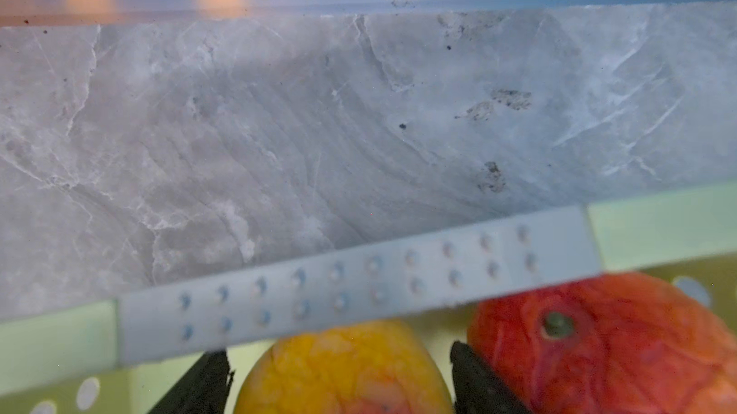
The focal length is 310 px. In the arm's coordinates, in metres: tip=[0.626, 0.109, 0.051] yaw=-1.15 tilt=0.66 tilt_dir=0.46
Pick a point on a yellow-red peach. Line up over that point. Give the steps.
Yellow-red peach: pixel (341, 393)
Spot straight below the gripper: (341, 362)
Gap right in the image ≈ 0.000 m
Gap up in the image ≈ 0.000 m
Image right, in the arm's axes = (cos(yaw), sin(yaw)) = (cos(-1.15), sin(-1.15)) = (0.408, -0.913)
Image up, in the arm's axes = (-sin(yaw), cos(yaw)) = (0.913, 0.408)
Move = gap right · image right + gap up · image up = 0.000 · (0.408, -0.913) + 0.000 · (0.913, 0.408) = (0.000, 0.000) m
Target = tip + move = (0.626, 0.109) + (0.000, 0.000) = (0.626, 0.109) m
Length of the move = √(0.000² + 0.000²) = 0.000 m
Lined up to begin with (within 0.02 m)? 0.000 < 0.02, so yes
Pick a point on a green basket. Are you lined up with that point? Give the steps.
Green basket: pixel (6, 359)
Spot straight below the gripper: (341, 362)
Gap right in the image ≈ -0.054 m
Gap up in the image ≈ 0.014 m
Image right, in the arm's axes = (cos(yaw), sin(yaw)) = (cos(-1.15), sin(-1.15)) = (0.408, -0.913)
Image up, in the arm's axes = (-sin(yaw), cos(yaw)) = (0.913, 0.408)
Move = gap right · image right + gap up · image up = -0.054 · (0.408, -0.913) + 0.014 · (0.913, 0.408) = (-0.009, 0.055) m
Target = tip + move = (0.626, 0.109) + (-0.009, 0.055) = (0.617, 0.164) m
Length of the move = √((-0.009)² + 0.055²) = 0.056 m
Lined up (within 0.02 m)? 0.056 ≥ 0.02, so no
